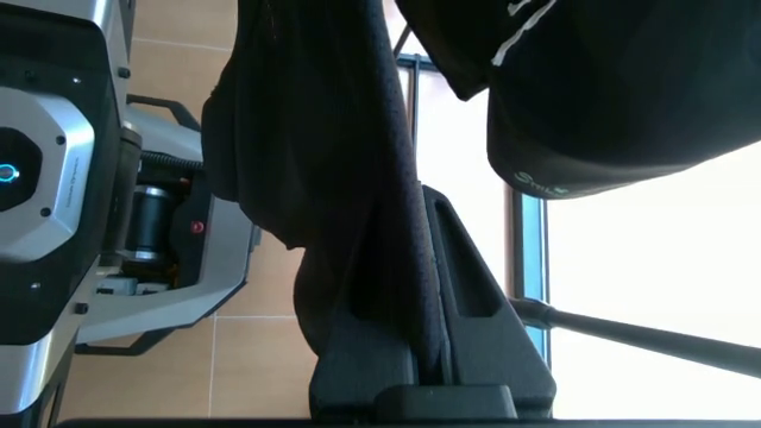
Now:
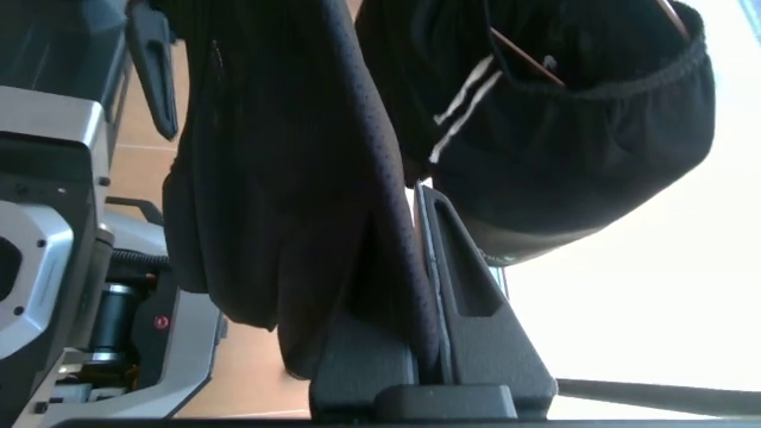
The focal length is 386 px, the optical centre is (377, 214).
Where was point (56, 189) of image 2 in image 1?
[70, 79]
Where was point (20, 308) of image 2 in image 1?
[47, 209]
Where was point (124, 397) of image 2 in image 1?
[167, 294]
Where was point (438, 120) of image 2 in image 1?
[512, 10]
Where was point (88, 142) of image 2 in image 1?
[100, 22]
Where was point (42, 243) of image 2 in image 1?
[61, 140]
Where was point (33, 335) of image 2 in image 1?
[64, 238]
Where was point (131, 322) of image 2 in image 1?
[168, 225]
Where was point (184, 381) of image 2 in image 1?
[221, 283]
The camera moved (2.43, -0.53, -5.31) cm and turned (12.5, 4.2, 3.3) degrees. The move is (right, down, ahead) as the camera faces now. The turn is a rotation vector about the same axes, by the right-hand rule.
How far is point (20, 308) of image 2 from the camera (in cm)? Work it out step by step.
In image 1: (47, 209)
Lens distortion: small
With the camera's turn undone = (47, 209) rotated by (-12.5, -4.2, -3.3) degrees = (-13, 319)
Disparity in x = -13 − 20 = -33 px
Pixels from centre = -13 − 377 = -390 px
Depth = (focal length × move right − pixels from centre × move ahead) / disparity = (386 × 2.43 − (-390) × (-5.31)) / (-33) = (937.98 − 2070.9) / (-33) = -1132.92 / (-33) = 34.3 cm
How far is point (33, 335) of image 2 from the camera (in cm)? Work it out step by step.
In image 1: (64, 238)
Lens distortion: small
With the camera's turn undone = (64, 238) rotated by (-12.5, -4.2, -3.3) degrees = (2, 351)
Disparity in x = 2 − 33 = -31 px
Pixels from centre = 2 − 377 = -375 px
Depth = (focal length × move right − pixels from centre × move ahead) / disparity = (386 × 2.43 − (-375) × (-5.31)) / (-31) = (937.98 − 1991.25) / (-31) = -1053.27 / (-31) = 34.0 cm
